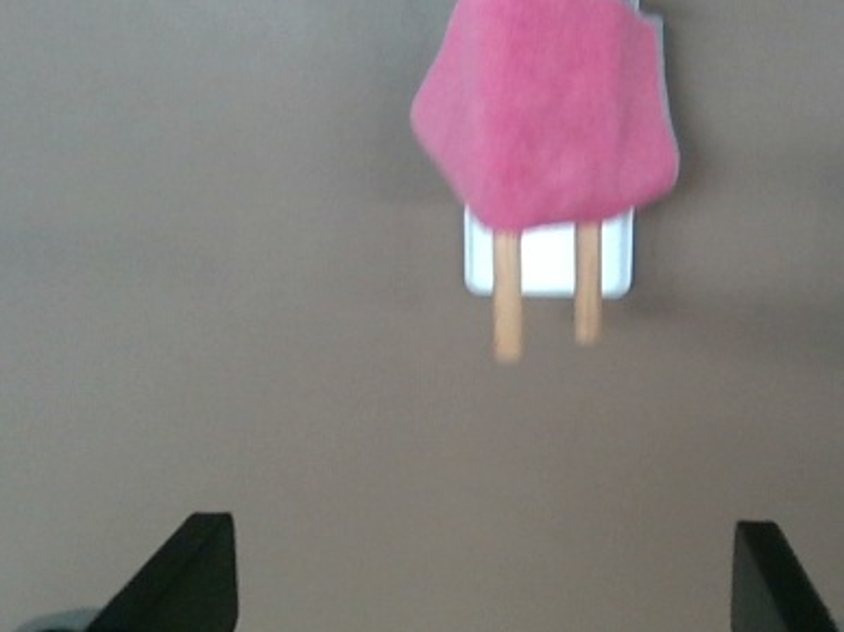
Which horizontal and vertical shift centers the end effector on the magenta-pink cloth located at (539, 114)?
Needs 1.0 centimeters to the right and 10.5 centimeters up to point at the magenta-pink cloth.

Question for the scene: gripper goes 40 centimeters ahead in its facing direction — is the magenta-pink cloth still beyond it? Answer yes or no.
no

